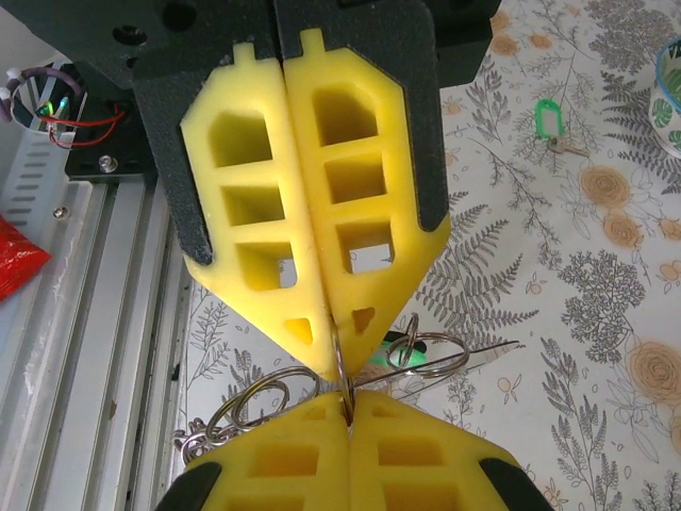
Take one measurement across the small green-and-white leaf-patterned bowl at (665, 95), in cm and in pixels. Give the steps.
True span ≈ 7.7 cm
Edges: (665, 48), (665, 148)
Span in pixels = 148 − 48 = 100 px
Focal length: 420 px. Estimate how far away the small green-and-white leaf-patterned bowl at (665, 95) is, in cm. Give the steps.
Depth = focal length × true span / span in pixels = 420 × 7.7 / 100 = 32.3 cm
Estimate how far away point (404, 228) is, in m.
0.079
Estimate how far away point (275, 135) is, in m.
0.073
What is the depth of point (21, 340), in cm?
26.9
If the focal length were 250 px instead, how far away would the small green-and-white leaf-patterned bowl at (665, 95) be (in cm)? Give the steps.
Depth = focal length × true span / span in pixels = 250 × 7.7 / 100 = 19.2 cm
